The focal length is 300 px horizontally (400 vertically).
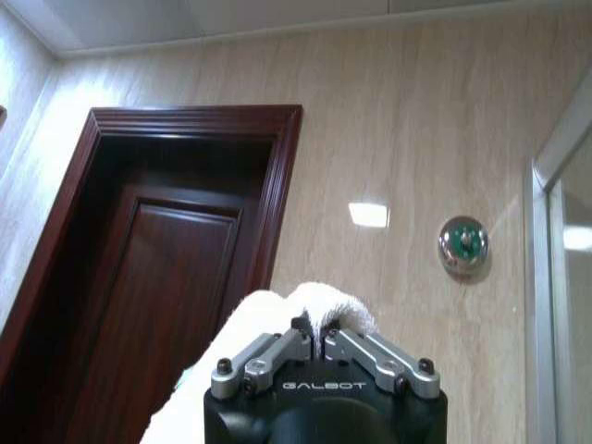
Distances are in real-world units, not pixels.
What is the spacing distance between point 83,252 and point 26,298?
175 mm

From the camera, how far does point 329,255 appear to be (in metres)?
0.685

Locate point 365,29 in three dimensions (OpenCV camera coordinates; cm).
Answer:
(18.4, -41.6, 84.0)

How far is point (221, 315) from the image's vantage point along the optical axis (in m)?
0.835

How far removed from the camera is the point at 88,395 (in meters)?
0.894

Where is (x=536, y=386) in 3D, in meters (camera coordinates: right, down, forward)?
(0.381, 0.192, 0.485)

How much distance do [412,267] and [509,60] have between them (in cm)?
43.7

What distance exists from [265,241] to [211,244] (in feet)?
0.869

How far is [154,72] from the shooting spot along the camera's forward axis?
1081mm

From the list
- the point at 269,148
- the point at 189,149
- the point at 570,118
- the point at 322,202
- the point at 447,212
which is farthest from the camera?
the point at 189,149

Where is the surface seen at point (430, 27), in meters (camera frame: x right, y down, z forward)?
(0.339, -0.390, 0.778)

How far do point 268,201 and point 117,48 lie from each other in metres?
0.904

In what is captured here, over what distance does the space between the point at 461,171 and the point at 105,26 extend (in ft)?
4.129

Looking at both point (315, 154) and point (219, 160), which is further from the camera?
point (219, 160)

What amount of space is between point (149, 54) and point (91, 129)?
0.959ft

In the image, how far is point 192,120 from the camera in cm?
92.6

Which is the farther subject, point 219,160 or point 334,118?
point 219,160

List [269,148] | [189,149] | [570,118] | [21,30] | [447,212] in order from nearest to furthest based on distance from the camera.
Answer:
[570,118]
[447,212]
[269,148]
[189,149]
[21,30]

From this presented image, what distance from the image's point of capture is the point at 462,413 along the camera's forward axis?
1.713 feet

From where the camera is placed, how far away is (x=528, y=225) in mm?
567

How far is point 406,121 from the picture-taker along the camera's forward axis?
72.6 centimetres

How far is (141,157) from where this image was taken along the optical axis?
3.492 ft
